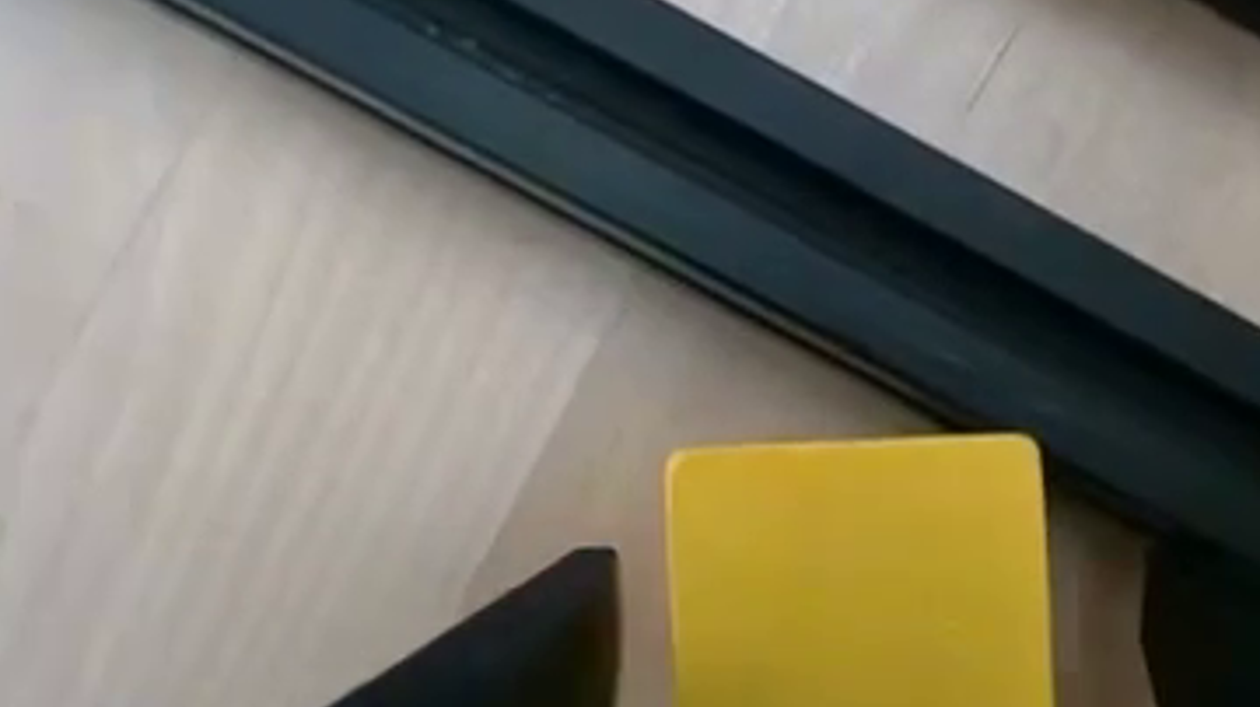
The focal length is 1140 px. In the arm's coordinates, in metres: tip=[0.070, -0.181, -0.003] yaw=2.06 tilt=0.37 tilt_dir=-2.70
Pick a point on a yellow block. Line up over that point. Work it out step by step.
Yellow block: pixel (855, 628)
Where the gripper would land: (912, 601)
Gap right in the picture ≈ -0.007 m
Gap up in the picture ≈ 0.000 m
Picture right, in the arm's axes = (cos(yaw), sin(yaw)) = (cos(2.06), sin(2.06)) = (-0.470, 0.883)
Picture up, in the arm's axes = (-sin(yaw), cos(yaw)) = (-0.883, -0.470)
Move = gap right · picture right + gap up · picture up = -0.007 · (-0.470, 0.883) + 0.000 · (-0.883, -0.470) = (0.003, -0.006) m
Goal = tip + move = (0.070, -0.181) + (0.003, -0.006) = (0.073, -0.187) m
Length of the move = √(0.003² + (-0.006)²) = 0.007 m
Lined up already (within 0.02 m)? 0.007 < 0.02, so yes
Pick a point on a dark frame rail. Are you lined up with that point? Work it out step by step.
Dark frame rail: pixel (834, 232)
Where the gripper would land: (912, 601)
Gap right in the picture ≈ -0.008 m
Gap up in the picture ≈ 0.035 m
Picture right, in the arm's axes = (cos(yaw), sin(yaw)) = (cos(2.06), sin(2.06)) = (-0.470, 0.883)
Picture up, in the arm's axes = (-sin(yaw), cos(yaw)) = (-0.883, -0.470)
Move = gap right · picture right + gap up · picture up = -0.008 · (-0.470, 0.883) + 0.035 · (-0.883, -0.470) = (-0.027, -0.024) m
Goal = tip + move = (0.070, -0.181) + (-0.027, -0.024) = (0.043, -0.205) m
Length of the move = √((-0.027)² + (-0.024)²) = 0.036 m
Lined up (within 0.02 m)? 0.036 ≥ 0.02, so no
